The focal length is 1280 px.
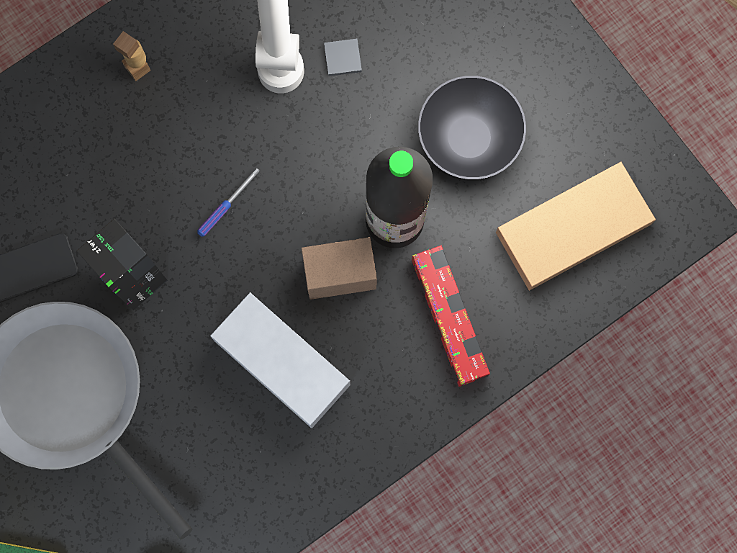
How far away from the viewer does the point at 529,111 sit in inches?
76.69

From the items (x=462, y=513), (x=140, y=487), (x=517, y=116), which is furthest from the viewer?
(x=462, y=513)

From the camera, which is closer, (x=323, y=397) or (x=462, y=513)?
(x=323, y=397)

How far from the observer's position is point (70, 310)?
1.85 meters

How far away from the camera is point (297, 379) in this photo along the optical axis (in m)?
1.81

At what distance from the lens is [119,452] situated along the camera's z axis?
1.80m

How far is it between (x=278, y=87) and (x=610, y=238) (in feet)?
1.78

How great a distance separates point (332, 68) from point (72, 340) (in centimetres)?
56.5

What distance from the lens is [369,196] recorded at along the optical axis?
1.70m

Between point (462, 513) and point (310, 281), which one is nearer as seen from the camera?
point (310, 281)

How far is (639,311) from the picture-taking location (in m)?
2.60

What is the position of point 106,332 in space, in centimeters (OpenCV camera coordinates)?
(-38.2, 8.1, 186.1)

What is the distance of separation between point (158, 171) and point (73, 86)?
18.9cm

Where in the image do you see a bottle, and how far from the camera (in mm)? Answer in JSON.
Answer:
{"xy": [397, 196], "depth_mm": 1656}

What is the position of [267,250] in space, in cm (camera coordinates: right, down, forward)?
(-15.1, -3.8, 190.5)

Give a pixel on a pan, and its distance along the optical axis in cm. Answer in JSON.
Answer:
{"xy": [71, 394], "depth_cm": 185.9}

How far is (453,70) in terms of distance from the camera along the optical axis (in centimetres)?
196.0

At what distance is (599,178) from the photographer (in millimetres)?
1893

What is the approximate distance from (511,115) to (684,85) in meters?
0.92
